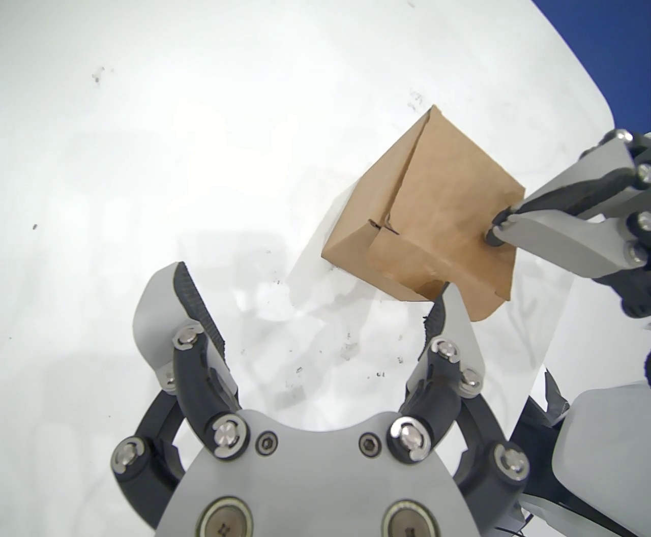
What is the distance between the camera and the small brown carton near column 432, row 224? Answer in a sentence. Along the camera's viewing axis, the small brown carton near column 432, row 224 is 11.4 centimetres out.
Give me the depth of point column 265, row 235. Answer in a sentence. Relative to the camera, point column 265, row 235 sits at a depth of 17.7 centimetres.
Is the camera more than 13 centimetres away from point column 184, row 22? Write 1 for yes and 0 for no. 1
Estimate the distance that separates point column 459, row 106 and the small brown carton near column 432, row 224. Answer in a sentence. The small brown carton near column 432, row 224 lies at a distance from point column 459, row 106 of about 23.2 centimetres.
